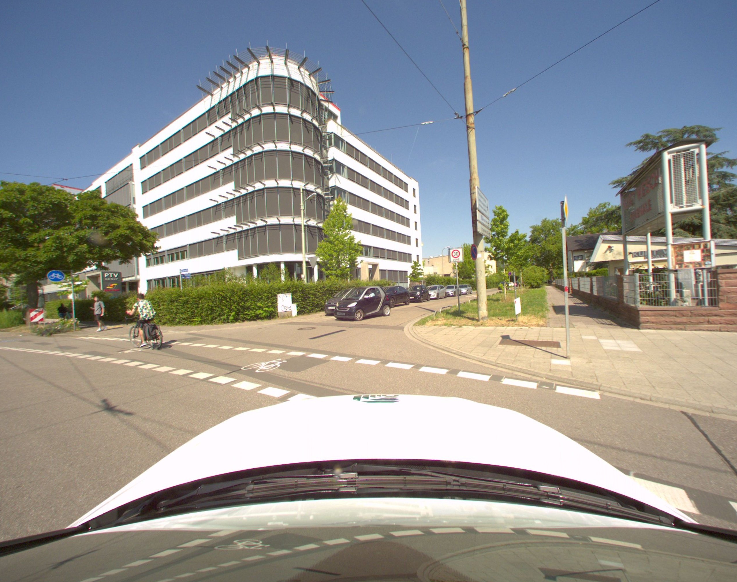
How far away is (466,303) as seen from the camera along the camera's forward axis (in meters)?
15.9

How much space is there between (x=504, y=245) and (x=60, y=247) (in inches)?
975

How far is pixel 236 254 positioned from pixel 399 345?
2305 cm

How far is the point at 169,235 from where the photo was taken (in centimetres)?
3217

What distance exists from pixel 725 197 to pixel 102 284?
89.4 metres

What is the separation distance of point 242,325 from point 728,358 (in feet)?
46.2

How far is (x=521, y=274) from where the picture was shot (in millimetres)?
48247

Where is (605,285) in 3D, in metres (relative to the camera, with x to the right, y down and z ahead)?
(9.22, -0.21, 10.79)

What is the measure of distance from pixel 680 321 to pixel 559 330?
265cm

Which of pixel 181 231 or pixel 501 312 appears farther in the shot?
pixel 181 231

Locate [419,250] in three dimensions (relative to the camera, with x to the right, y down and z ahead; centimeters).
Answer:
(957, -769, 5293)

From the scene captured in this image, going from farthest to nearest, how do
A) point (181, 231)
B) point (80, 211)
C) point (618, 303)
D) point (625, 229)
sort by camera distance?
point (181, 231), point (80, 211), point (625, 229), point (618, 303)

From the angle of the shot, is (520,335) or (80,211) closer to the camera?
(520,335)

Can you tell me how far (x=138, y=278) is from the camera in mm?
37104

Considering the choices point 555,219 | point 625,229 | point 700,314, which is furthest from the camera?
point 555,219

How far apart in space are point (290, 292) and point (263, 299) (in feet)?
4.99

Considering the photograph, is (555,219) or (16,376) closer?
(16,376)

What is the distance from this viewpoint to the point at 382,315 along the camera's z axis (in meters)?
13.2

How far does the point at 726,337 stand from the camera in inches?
220

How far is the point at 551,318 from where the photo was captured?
8.97 meters

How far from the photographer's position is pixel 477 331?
7.88 m

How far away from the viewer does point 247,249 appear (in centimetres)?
2474

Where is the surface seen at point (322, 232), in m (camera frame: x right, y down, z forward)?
(-4.27, -5.29, 25.71)
